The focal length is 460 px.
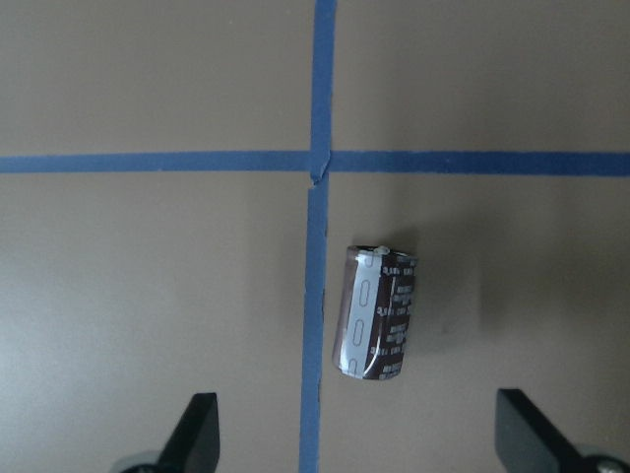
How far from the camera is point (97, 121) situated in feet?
0.809

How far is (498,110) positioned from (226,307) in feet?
0.513

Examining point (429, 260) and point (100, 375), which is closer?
point (429, 260)

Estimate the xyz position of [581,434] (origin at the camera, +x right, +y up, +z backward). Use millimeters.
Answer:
(109, -82, -188)

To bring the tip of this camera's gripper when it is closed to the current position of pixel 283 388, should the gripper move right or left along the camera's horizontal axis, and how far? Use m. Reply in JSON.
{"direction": "left", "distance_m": 0.029}

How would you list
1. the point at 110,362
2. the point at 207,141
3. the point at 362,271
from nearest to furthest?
the point at 362,271 → the point at 207,141 → the point at 110,362

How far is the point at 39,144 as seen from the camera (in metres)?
0.259

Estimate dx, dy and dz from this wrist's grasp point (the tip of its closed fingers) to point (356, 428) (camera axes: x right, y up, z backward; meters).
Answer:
(0.006, -0.033, -0.055)

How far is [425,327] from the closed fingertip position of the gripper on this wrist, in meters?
0.059

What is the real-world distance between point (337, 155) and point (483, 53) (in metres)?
0.075

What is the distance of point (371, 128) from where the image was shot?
8.08 inches

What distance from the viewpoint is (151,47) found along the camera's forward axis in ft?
0.772

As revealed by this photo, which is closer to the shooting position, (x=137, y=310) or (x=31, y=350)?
(x=137, y=310)

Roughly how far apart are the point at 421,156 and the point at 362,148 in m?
0.027

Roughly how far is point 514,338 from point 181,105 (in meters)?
0.192

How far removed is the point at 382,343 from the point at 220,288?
0.091m

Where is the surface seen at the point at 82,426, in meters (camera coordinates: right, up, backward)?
(-0.137, -0.110, -0.261)

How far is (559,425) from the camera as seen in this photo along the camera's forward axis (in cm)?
19.1

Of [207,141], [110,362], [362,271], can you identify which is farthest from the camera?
[110,362]

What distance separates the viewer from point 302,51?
21.2cm

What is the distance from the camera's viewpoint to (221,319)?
0.232 meters

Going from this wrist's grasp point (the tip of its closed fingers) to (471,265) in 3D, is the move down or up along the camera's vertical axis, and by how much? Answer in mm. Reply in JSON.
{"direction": "up", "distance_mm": 46}

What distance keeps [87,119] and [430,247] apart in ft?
0.640

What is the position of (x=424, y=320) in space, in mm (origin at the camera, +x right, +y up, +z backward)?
(47, -38, -204)

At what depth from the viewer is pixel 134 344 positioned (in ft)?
0.814

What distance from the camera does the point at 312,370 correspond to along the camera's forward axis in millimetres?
220

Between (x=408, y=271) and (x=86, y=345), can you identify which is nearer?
(x=408, y=271)
